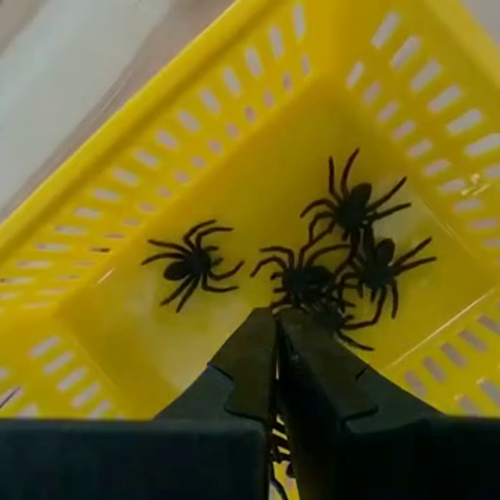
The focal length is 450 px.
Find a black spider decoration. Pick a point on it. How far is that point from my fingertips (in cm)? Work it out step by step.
Where the fingertips would meet: at (279, 332), depth ≈ 11.0 cm
Black spider decoration: at (307, 278), depth ≈ 14.7 cm
Ahead = object depth − fingertip depth = 14.7 − 11.0 = 3.7 cm
Right of the fingertips ≈ 1.3 cm
Down from the fingertips ≈ -1.1 cm
Total distance = √(ahead² + right² + down²) = √(3.7² + 1.3² + (-1.1)²) = 4.1 cm
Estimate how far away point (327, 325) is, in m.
0.147
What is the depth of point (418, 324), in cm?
14.5
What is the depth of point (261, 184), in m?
0.146
